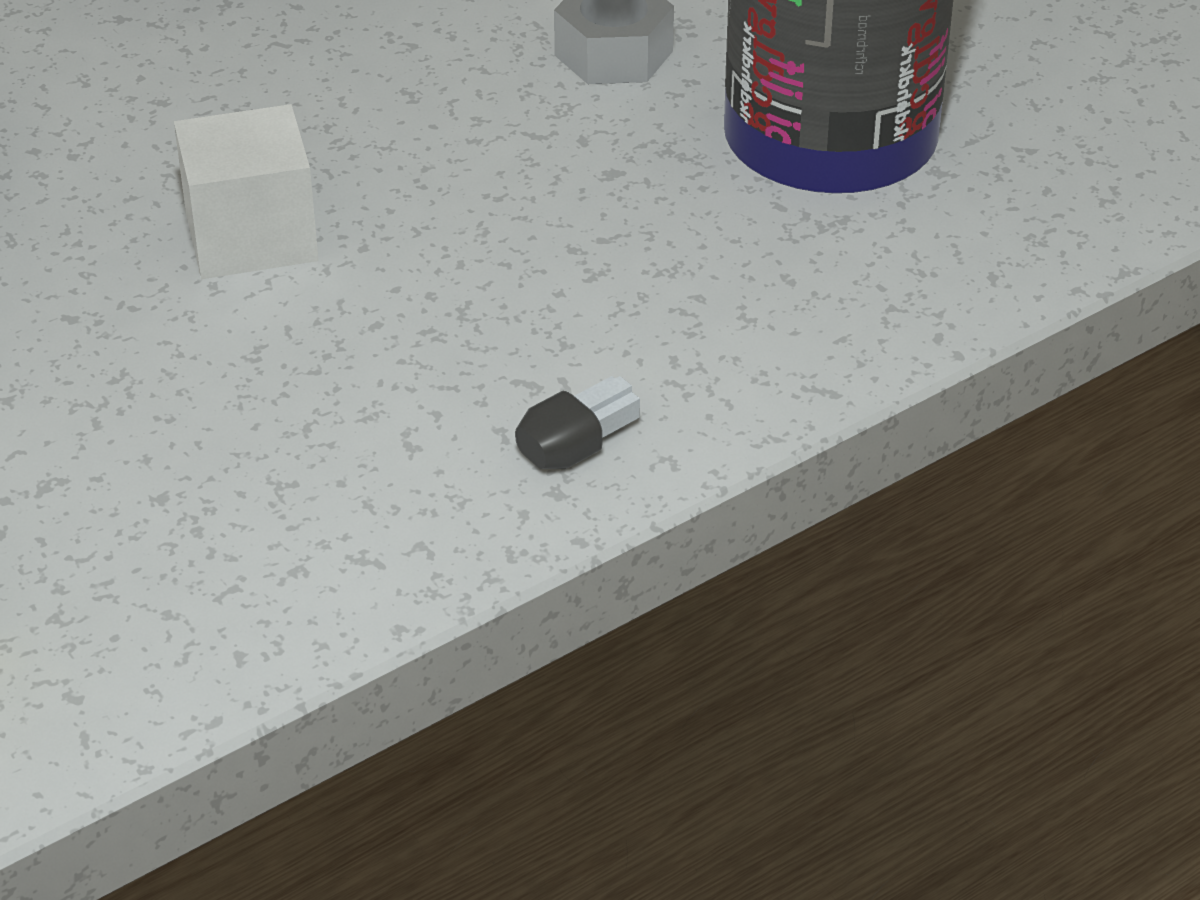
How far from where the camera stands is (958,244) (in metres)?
0.756

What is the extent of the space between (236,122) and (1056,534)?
49.49 inches

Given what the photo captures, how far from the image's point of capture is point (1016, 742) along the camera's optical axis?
1.769m

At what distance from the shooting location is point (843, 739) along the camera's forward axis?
1.771 metres

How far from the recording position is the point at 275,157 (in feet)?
2.402

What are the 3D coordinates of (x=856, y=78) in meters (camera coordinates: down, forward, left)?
(-0.105, 0.747, -0.072)

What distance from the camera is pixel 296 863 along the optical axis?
5.558ft

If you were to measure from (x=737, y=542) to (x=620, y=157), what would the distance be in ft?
0.483

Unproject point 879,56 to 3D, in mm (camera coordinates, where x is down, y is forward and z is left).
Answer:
(-110, 743, -78)

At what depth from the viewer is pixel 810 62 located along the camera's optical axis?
0.745 metres

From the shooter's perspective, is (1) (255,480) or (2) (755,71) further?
(2) (755,71)

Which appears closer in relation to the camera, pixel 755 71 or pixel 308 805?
pixel 755 71

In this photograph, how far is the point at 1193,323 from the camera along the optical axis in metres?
0.772

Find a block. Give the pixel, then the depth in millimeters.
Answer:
(247, 191), 729 millimeters

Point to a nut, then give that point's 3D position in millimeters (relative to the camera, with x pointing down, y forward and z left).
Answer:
[613, 38], at (-125, 804, -4)

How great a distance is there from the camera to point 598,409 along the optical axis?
689 mm

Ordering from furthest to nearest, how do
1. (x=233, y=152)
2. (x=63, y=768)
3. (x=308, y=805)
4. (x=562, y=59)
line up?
1. (x=308, y=805)
2. (x=562, y=59)
3. (x=233, y=152)
4. (x=63, y=768)

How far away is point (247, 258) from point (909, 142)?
19.4 centimetres

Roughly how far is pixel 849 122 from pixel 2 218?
0.804 feet
